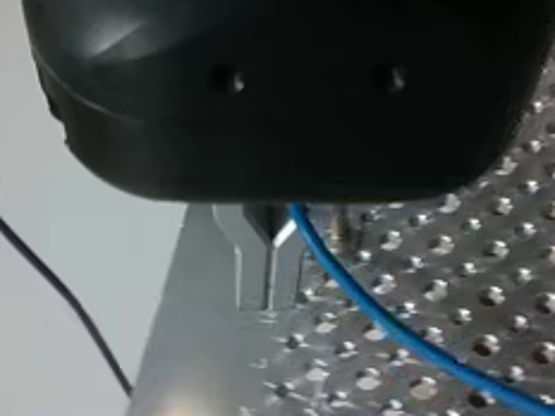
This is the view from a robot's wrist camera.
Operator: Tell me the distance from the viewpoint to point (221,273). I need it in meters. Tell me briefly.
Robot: From where the picture was taken, point (221,273) is about 0.309 metres away.
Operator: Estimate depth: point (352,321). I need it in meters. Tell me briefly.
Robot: In camera coordinates, point (352,321) has a depth of 0.290 metres.
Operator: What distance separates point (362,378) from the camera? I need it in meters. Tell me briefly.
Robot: The depth of point (362,378) is 0.279 metres.
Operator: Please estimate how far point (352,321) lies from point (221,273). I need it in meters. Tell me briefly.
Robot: distance from point (352,321) to point (221,273) is roughly 0.060 metres
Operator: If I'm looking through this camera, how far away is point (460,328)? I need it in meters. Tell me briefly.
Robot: Measured from the camera, point (460,328) is 0.283 metres away.
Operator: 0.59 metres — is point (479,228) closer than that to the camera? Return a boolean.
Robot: true
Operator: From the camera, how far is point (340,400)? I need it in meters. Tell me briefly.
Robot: Along the camera's viewing axis, point (340,400) is 0.275 metres out.
